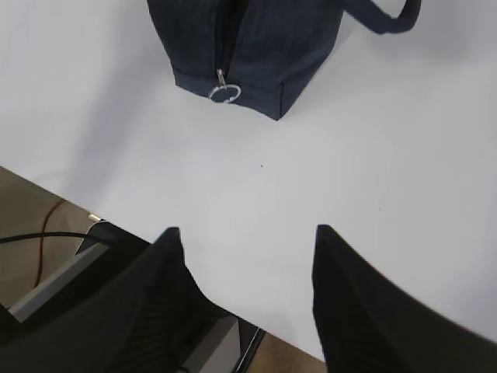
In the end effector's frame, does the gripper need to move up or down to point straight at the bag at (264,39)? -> up
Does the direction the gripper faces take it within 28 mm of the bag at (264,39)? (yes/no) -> no
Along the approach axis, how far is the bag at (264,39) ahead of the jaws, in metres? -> roughly 0.165 m
